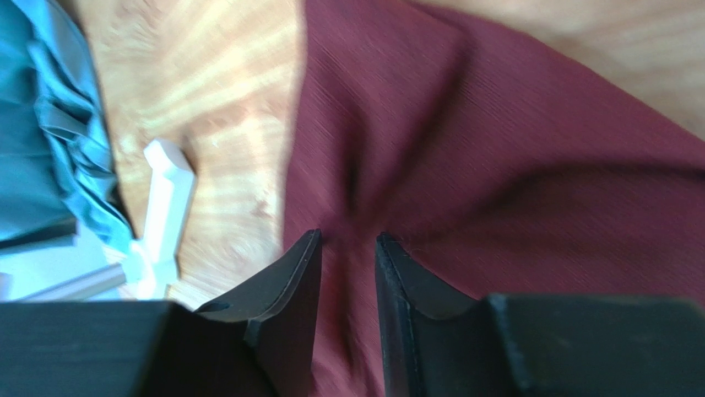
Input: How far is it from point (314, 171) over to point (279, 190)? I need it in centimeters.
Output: 4.9 cm
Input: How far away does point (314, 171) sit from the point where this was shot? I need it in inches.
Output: 6.7 in
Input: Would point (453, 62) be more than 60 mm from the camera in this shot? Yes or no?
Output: yes
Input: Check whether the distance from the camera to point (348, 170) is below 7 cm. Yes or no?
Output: no
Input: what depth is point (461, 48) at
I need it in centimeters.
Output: 11.0 cm
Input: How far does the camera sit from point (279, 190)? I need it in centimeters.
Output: 21.2 cm
